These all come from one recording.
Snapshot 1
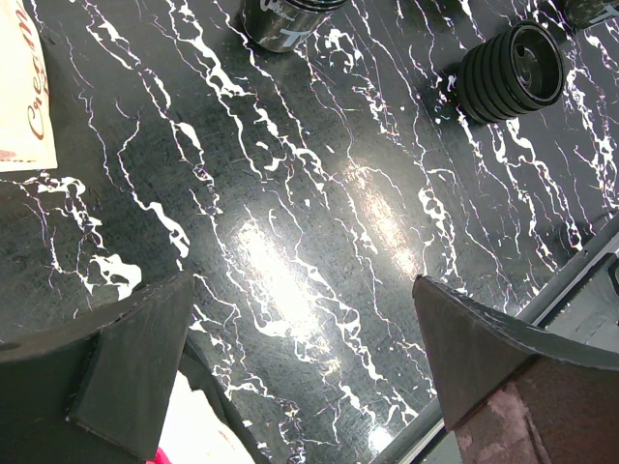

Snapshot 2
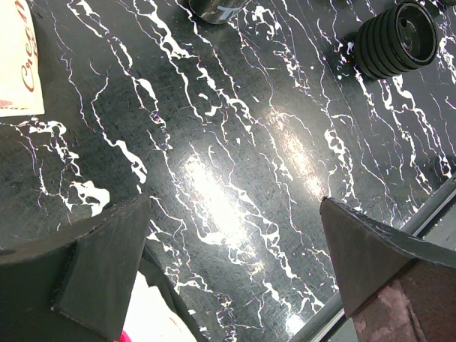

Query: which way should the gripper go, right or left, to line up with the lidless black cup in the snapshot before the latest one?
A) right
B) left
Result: A
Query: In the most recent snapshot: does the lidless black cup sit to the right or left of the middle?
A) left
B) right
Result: B
